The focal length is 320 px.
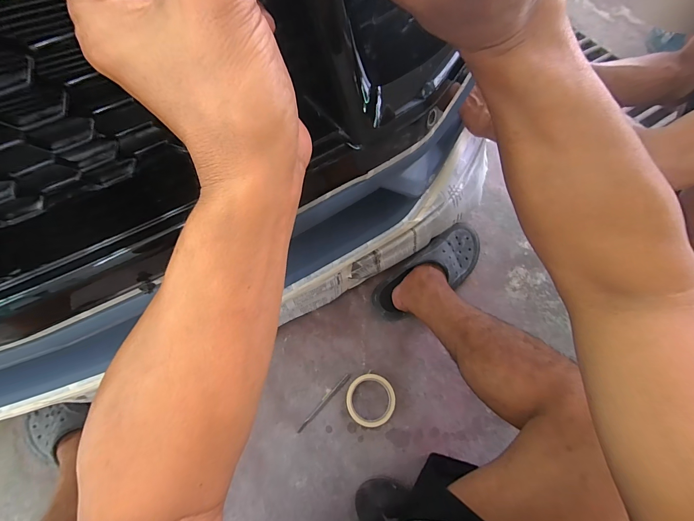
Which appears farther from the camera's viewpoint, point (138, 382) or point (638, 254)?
point (638, 254)

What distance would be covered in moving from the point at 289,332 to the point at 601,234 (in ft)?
1.958

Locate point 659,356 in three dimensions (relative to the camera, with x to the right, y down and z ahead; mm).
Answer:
(189, 58, 192)

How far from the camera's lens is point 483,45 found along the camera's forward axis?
0.634ft

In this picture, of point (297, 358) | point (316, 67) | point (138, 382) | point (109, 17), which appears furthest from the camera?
point (297, 358)

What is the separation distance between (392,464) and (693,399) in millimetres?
535

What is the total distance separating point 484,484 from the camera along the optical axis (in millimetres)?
417

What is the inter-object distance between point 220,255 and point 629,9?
1.760 meters

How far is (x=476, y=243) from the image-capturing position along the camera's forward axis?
0.704 meters

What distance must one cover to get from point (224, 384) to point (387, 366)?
547mm

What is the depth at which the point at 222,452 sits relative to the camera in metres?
0.186

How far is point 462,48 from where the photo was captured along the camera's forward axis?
0.665ft

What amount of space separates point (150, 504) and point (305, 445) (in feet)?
1.686

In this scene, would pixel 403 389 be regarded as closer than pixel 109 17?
No

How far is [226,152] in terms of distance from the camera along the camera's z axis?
0.439 ft

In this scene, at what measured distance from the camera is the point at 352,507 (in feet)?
1.891

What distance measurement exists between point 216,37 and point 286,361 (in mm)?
643

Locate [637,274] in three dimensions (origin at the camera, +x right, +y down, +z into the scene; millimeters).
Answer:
(191, 9, 209)

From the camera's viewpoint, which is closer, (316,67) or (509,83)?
(509,83)

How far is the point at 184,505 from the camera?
177 millimetres

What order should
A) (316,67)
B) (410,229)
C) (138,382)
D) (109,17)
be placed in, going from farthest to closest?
(410,229) → (316,67) → (138,382) → (109,17)

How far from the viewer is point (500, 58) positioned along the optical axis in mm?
198

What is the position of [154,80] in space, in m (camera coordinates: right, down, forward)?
(-0.077, -0.072, 0.126)
